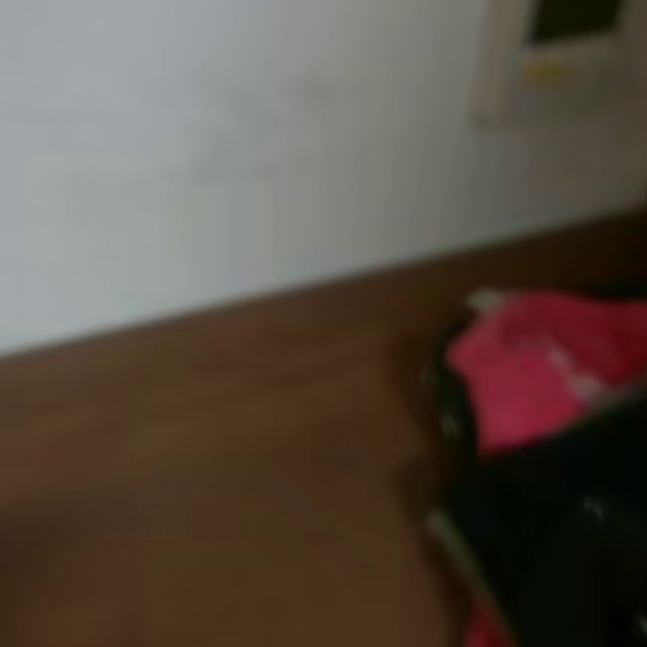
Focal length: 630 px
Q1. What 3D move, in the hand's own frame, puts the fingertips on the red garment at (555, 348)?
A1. right 20.7 centimeters / down 15.2 centimeters / forward 32.9 centimeters

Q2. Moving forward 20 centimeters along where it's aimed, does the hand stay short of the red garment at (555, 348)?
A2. yes

